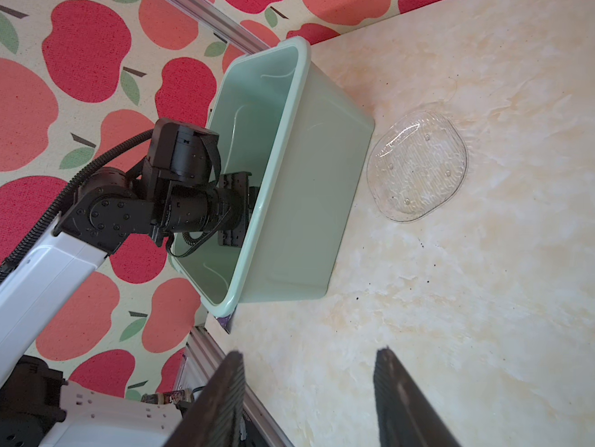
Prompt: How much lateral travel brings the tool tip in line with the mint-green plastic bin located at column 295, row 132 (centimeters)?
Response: left: 1.1

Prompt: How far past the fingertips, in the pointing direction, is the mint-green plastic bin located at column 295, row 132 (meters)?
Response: 0.320

